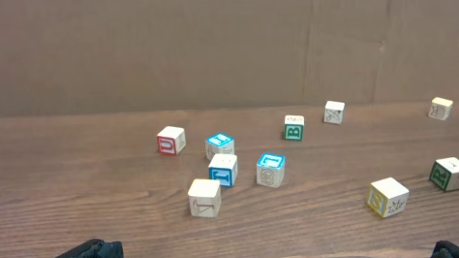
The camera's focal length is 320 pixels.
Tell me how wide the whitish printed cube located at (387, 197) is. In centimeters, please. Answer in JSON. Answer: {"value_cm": 4}
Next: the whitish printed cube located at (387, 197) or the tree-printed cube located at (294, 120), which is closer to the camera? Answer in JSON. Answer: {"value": "whitish printed cube"}
